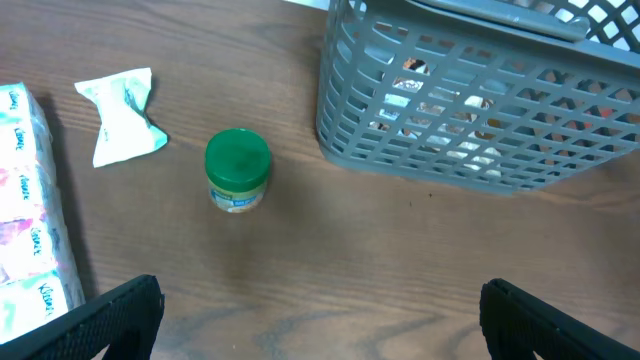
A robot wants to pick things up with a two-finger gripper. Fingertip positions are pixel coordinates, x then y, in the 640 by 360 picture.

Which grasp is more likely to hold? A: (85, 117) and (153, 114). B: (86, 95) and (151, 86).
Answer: A

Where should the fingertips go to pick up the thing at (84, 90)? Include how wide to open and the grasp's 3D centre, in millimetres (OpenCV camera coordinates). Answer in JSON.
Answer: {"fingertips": [[92, 121], [151, 112]], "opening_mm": 65, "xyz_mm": [-241, -77, 390]}

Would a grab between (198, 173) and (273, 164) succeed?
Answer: Yes

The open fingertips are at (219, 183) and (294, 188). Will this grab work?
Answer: No

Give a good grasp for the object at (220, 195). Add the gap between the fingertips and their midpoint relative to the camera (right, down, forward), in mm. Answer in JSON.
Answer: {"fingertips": [[197, 168], [276, 171]], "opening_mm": 85, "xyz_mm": [-92, -12, 356]}

